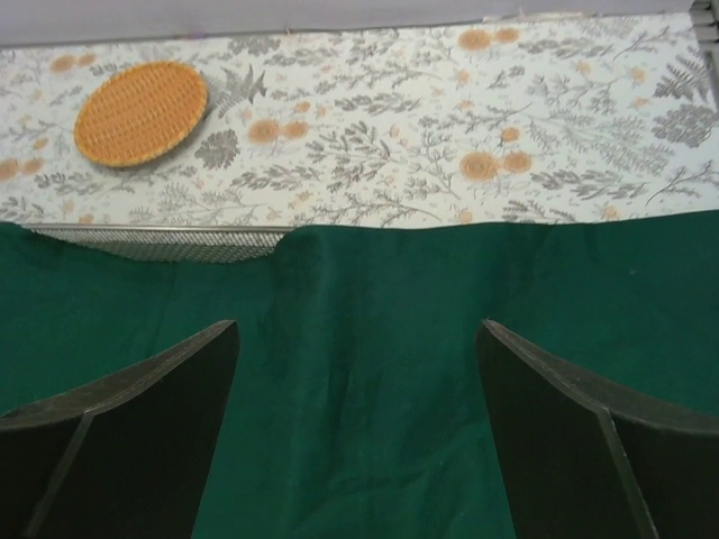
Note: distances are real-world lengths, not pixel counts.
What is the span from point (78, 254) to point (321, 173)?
10.48 inches

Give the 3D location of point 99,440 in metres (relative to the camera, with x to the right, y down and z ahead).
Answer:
(-0.043, 0.027, 0.072)

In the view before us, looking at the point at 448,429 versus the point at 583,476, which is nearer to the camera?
the point at 583,476

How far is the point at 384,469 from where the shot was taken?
32.1 centimetres

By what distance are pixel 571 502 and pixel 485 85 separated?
52.6cm

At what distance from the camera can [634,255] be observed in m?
0.397

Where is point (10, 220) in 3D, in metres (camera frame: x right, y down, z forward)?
(-0.432, -0.067, 0.539)

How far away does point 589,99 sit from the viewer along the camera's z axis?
0.490 metres

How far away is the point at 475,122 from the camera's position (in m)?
0.499

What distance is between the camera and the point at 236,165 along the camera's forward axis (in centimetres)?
52.4

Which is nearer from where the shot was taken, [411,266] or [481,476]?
[481,476]

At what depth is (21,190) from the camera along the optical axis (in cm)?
55.9

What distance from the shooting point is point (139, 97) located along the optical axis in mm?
585

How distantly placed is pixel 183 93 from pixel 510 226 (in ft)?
1.462

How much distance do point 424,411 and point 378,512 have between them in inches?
3.11

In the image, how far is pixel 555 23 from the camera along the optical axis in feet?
1.806

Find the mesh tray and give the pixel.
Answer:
(157, 241)

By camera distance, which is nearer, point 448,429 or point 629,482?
point 629,482
